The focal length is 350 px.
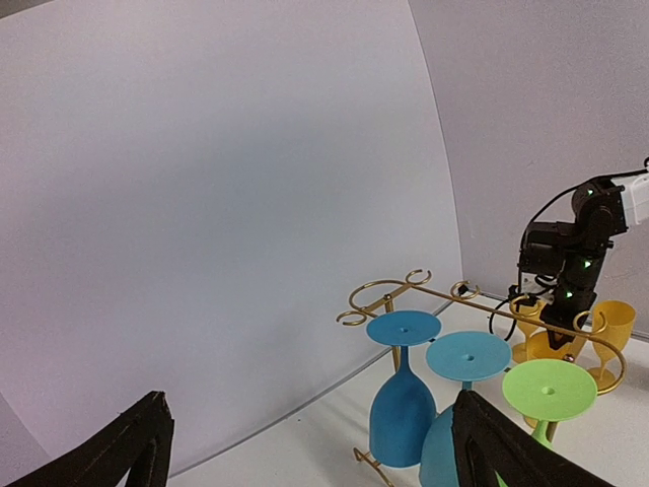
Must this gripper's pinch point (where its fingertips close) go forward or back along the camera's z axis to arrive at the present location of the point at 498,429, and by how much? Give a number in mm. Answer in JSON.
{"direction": "back", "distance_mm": 25}

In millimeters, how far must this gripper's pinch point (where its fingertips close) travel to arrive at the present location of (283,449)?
623

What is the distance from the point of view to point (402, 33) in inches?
30.17

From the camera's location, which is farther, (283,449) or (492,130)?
(492,130)

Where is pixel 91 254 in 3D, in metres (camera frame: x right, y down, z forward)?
(-0.359, 0.027, 0.476)

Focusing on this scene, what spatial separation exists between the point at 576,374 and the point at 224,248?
547 mm

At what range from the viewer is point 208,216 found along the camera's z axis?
1.895 ft

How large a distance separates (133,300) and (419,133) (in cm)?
74.8

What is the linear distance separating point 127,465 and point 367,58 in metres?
0.821

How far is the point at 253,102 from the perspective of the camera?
593 mm

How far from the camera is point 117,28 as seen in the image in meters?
0.440

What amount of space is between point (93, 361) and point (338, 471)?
1.544 feet

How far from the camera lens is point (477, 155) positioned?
32.14 inches

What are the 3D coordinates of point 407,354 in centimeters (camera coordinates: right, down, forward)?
(9.4, 11.9, 32.9)

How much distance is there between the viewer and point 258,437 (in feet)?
2.091

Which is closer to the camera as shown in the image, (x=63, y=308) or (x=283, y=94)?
(x=63, y=308)

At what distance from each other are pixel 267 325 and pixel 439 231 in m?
0.535

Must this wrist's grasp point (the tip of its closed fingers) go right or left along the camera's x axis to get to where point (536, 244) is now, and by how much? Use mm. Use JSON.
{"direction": "right", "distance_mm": 297}

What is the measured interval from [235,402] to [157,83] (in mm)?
619

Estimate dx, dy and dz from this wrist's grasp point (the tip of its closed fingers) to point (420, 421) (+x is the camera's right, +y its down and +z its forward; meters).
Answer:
(0.111, 0.141, 0.225)

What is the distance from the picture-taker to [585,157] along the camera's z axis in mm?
575

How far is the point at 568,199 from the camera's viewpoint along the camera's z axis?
64.3cm

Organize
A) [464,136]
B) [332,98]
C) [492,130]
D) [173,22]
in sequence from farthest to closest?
[464,136] > [492,130] > [332,98] > [173,22]

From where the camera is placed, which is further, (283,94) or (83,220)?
(283,94)

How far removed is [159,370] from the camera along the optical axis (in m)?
0.554

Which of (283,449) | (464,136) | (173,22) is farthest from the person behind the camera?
(464,136)

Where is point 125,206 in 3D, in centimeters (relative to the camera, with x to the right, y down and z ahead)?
(-30.6, -5.0, 49.8)
